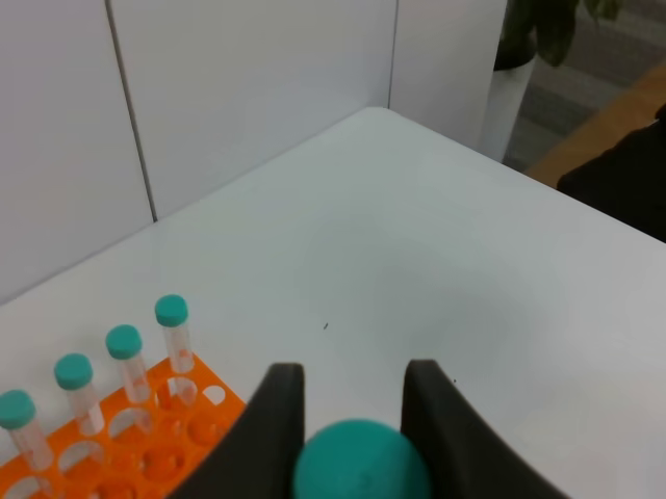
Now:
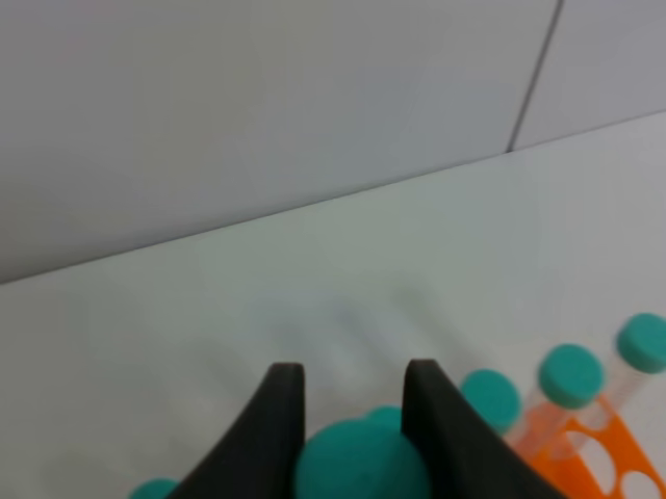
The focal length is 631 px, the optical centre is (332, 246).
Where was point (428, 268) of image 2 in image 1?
[100, 315]
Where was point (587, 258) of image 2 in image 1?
[211, 274]
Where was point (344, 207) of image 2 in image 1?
[33, 293]
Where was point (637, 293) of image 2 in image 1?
[244, 286]
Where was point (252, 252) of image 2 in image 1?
out of view
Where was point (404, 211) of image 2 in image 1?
[79, 282]
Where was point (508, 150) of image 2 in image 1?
[154, 220]
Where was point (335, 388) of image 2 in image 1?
[38, 414]
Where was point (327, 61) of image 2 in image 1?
out of view
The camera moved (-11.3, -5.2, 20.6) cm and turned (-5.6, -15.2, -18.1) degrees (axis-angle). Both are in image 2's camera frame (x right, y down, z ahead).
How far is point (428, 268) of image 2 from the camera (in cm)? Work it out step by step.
Match in image 1: (100, 315)
Lens distortion: small
Without the rotation = (100, 315) rotated by (5.6, 15.2, 18.1) degrees = (275, 206)
Parallax in x = 275 - 428 = -153 px
Pixels from centre = 275 - 332 = -57 px
Depth = (focal length * move right - pixels from centre * move ahead) / parallax = (631 * (-11.3) - (-57) * 20.6) / (-153) = (-7130.3 - (-1174.2)) / (-153) = -5956.1 / (-153) = 38.9 cm
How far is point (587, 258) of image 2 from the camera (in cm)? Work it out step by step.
Match in image 1: (211, 274)
Lens distortion: small
Without the rotation = (211, 274) rotated by (5.6, 15.2, 18.1) degrees = (384, 201)
Parallax in x = 384 - 587 = -203 px
Pixels from centre = 384 - 332 = 52 px
Depth = (focal length * move right - pixels from centre * move ahead) / parallax = (631 * (-11.3) - 52 * 20.6) / (-203) = (-7130.3 - 1071.2) / (-203) = -8201.5 / (-203) = 40.4 cm
